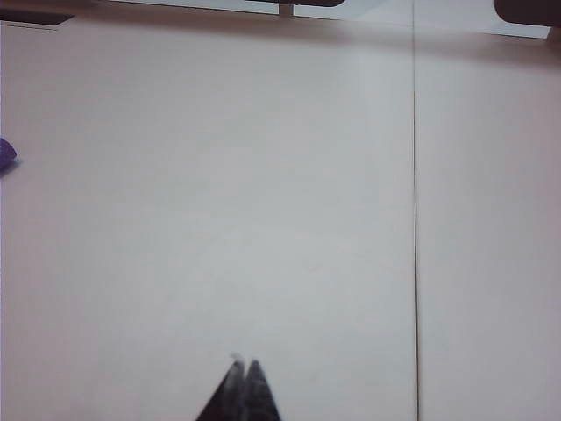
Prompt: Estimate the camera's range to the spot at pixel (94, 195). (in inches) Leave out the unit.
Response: 11.9

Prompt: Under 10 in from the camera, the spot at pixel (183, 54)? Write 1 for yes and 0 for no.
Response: 0

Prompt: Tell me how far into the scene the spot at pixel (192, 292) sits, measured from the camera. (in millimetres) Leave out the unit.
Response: 238

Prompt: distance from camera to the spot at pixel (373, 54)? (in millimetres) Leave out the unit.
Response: 524

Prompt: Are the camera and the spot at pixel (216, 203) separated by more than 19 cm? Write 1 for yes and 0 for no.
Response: 1

